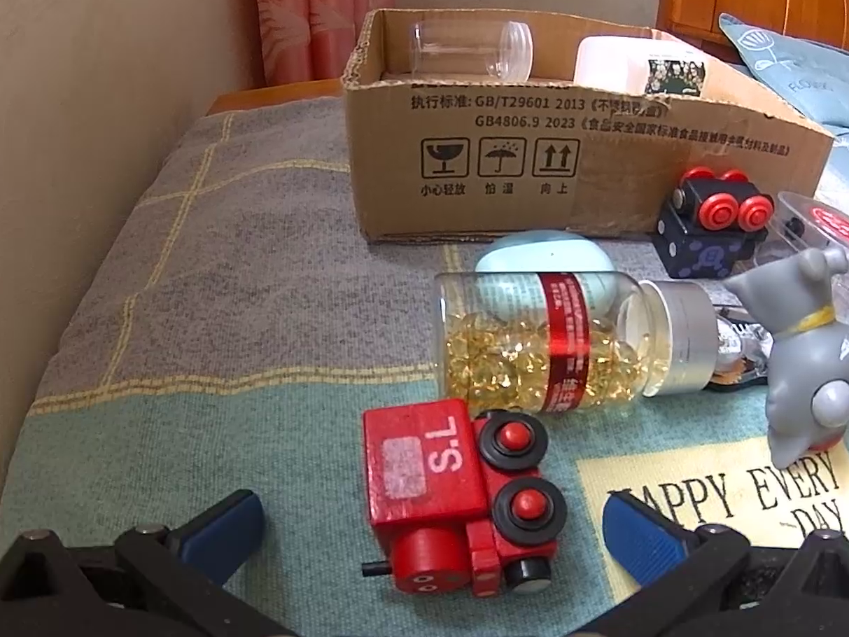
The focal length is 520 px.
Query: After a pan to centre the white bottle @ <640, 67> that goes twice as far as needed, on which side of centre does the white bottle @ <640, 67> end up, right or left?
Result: left
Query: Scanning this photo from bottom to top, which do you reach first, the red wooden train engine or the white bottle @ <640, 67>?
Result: the red wooden train engine
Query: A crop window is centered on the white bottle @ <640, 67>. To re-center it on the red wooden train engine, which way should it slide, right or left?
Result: left
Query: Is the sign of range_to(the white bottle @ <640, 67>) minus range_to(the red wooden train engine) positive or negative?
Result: positive
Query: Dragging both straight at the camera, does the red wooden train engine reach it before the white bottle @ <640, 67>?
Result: yes
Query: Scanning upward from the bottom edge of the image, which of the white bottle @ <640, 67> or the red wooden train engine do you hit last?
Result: the white bottle
